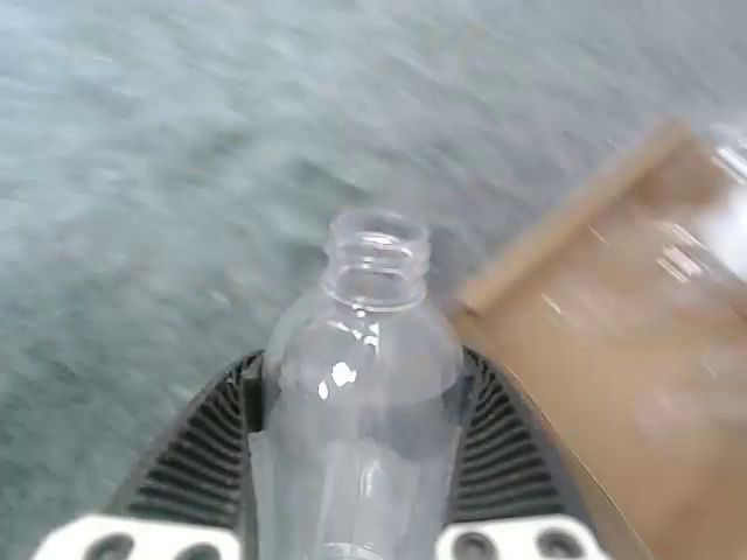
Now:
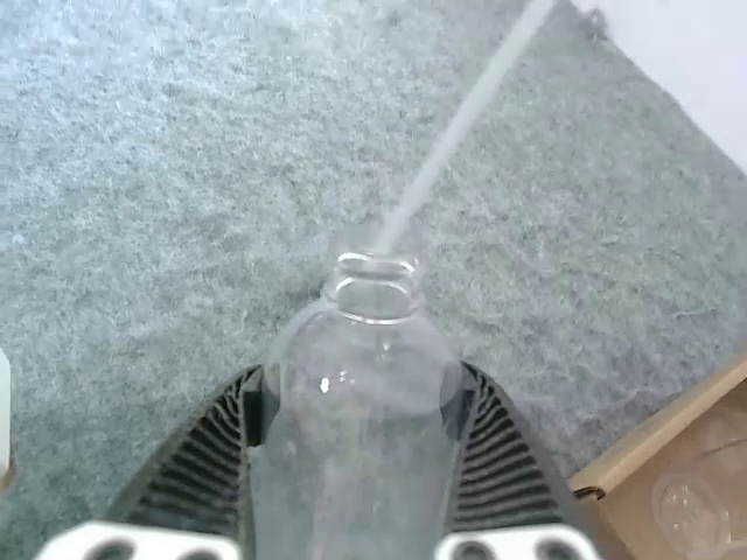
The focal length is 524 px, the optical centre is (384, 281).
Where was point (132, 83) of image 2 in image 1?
out of view
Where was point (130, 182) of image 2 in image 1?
out of view
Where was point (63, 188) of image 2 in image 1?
out of view
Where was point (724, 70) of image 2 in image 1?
out of view
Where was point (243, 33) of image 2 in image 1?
out of view
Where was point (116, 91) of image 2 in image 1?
out of view
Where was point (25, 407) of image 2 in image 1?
out of view
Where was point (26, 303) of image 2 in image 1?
out of view
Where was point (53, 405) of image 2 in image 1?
out of view
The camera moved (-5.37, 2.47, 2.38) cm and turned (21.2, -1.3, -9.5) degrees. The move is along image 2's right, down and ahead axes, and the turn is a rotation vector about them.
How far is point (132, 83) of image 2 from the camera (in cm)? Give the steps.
In image 1: out of view, so can't triangulate
Depth ≈ 27.4 cm
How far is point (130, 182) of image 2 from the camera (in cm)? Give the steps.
In image 1: out of view, so can't triangulate
Depth ≈ 24.4 cm
